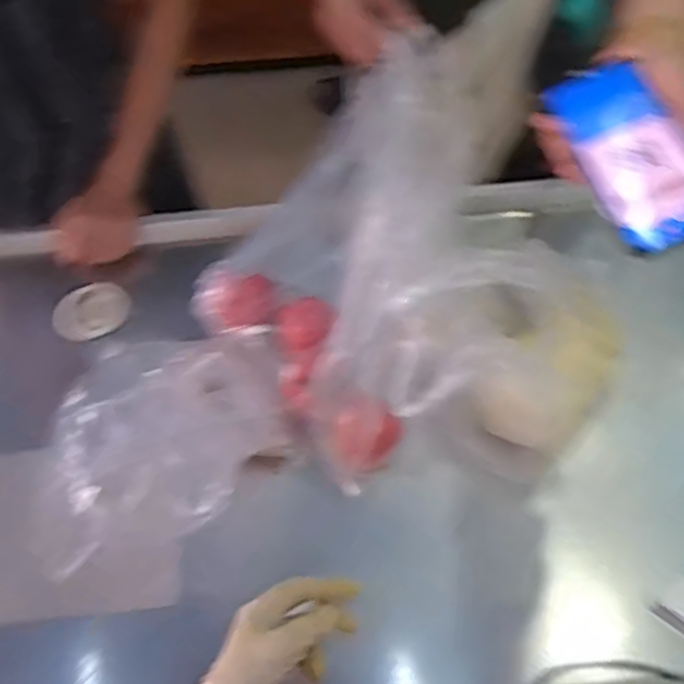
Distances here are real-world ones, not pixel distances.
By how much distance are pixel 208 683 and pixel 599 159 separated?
48.7 centimetres

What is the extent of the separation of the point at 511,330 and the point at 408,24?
325 millimetres

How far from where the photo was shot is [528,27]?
725 millimetres

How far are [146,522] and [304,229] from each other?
0.32 m

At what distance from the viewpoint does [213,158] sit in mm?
1815

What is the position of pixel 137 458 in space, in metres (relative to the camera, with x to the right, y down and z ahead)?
(-0.161, 0.092, 0.545)

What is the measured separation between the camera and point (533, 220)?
81.5 cm

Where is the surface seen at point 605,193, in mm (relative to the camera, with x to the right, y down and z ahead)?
(199, -112, 518)

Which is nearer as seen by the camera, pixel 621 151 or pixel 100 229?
pixel 621 151

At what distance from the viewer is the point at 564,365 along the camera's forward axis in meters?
0.61

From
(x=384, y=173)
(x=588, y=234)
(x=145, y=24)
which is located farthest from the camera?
(x=588, y=234)

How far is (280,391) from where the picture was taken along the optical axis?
26.84 inches

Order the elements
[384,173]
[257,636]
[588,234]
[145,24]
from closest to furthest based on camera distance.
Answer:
1. [257,636]
2. [384,173]
3. [145,24]
4. [588,234]

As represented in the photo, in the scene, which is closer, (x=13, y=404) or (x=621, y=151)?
(x=621, y=151)

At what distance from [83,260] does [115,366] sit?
17.4cm

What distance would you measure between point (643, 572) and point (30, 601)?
1.861ft

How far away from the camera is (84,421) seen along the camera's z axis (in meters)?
0.60

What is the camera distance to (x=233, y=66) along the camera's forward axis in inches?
73.22

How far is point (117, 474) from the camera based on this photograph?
54.0cm

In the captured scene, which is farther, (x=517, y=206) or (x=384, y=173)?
(x=517, y=206)

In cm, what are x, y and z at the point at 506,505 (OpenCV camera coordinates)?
(16.6, 16.5, 68.6)

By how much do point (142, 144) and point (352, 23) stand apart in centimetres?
30.4

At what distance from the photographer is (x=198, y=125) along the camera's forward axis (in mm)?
1803
